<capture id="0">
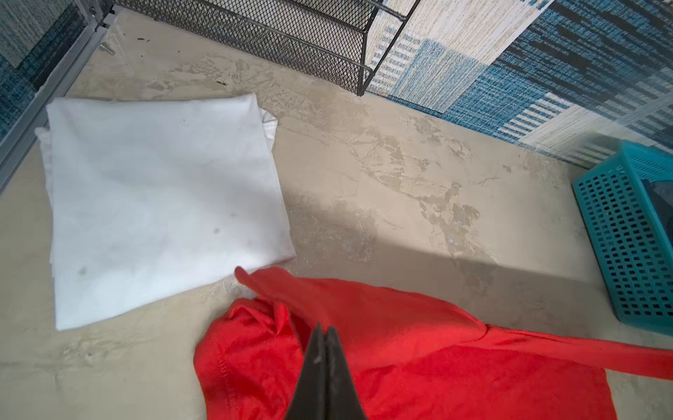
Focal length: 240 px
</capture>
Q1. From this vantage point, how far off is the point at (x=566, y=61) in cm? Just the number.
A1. 39.3

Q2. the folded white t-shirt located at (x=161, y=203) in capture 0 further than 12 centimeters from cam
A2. yes

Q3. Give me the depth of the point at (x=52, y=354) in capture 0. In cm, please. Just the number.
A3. 21.4

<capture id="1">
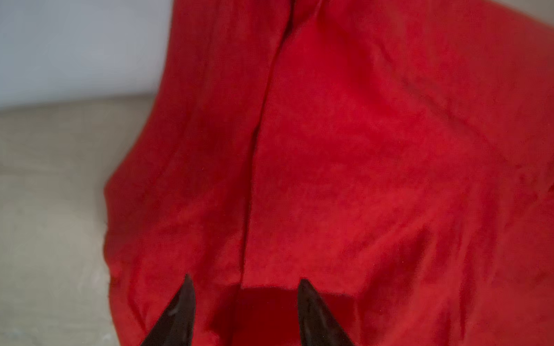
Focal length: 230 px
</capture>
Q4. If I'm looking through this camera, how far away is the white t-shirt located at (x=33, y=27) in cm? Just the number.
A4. 8.0

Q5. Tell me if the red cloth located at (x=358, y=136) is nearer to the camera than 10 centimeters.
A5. no

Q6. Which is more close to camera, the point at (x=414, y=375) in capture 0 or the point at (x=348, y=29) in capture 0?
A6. point at (x=414, y=375) in capture 0

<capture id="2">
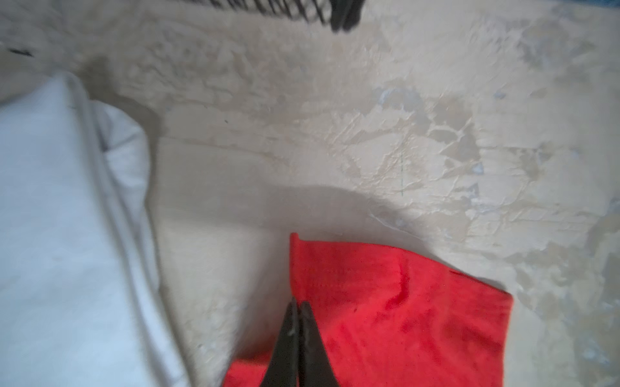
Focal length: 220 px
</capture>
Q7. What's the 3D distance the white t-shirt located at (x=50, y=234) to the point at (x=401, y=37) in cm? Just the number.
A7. 24.5

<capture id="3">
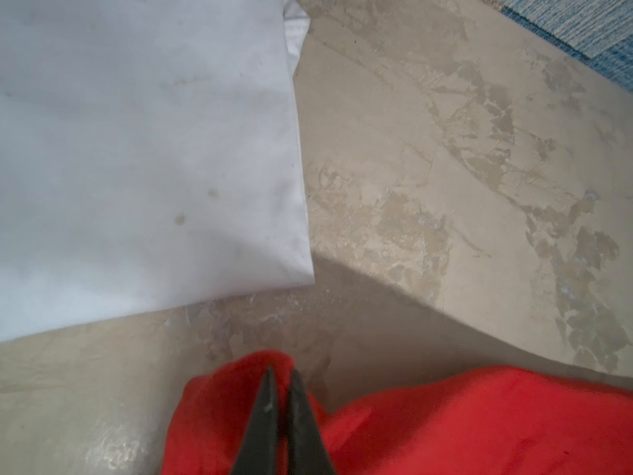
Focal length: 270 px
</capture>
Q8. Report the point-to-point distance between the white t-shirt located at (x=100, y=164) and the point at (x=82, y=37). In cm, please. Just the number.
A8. 7.3

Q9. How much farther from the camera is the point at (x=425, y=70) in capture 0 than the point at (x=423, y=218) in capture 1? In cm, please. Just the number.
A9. 26.7

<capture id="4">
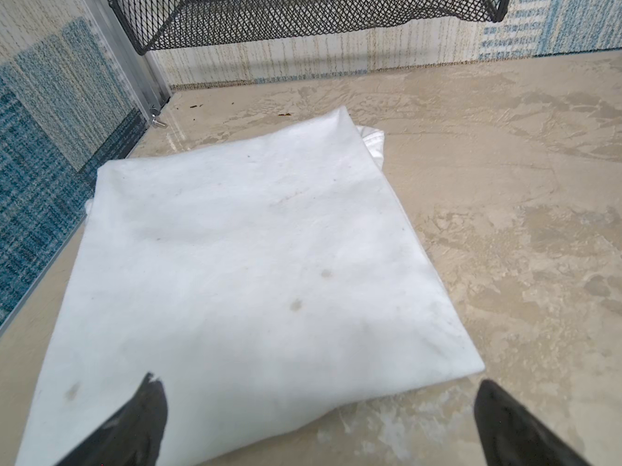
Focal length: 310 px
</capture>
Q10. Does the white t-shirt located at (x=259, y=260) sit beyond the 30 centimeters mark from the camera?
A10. no

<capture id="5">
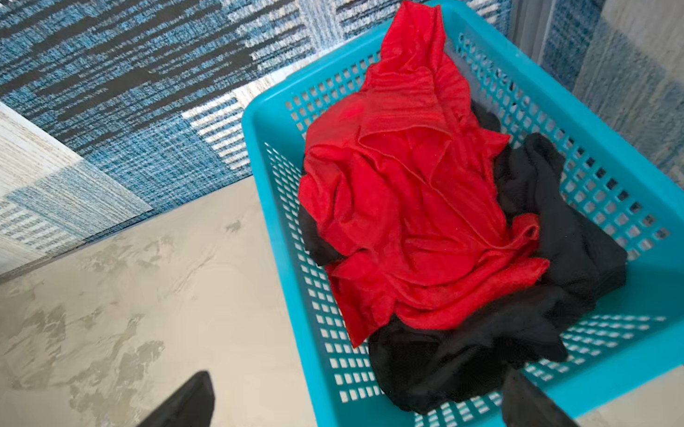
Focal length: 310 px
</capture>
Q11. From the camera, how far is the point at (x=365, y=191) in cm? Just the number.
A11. 26.9

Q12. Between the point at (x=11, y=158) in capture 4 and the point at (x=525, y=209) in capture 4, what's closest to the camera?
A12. point at (x=525, y=209) in capture 4

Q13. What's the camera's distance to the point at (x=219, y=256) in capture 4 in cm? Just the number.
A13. 19.7

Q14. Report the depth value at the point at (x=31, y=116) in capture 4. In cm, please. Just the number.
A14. 30.5

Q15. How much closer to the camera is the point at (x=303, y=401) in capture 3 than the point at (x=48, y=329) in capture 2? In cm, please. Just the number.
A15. 3.4

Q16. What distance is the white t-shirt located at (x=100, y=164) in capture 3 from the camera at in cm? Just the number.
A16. 13.2

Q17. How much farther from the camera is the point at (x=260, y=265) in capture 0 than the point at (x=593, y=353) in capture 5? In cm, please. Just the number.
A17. 9.2

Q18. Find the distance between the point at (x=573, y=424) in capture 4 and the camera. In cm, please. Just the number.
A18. 14.4

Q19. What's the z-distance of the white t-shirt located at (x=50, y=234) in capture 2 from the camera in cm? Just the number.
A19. 11.5

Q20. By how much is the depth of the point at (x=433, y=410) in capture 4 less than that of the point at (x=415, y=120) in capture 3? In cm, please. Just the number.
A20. 9.3

